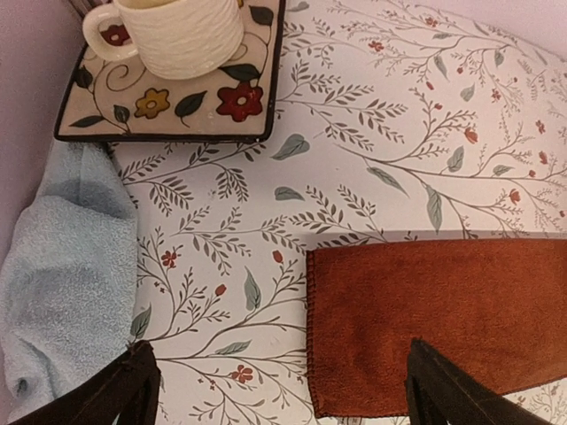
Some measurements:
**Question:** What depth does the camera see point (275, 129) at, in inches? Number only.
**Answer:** 9.6

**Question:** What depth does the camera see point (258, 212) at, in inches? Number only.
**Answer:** 9.1

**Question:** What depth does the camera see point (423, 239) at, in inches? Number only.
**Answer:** 8.9

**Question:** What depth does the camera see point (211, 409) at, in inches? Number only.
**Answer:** 7.9

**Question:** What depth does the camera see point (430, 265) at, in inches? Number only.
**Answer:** 8.5

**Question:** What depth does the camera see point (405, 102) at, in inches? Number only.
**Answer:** 9.8

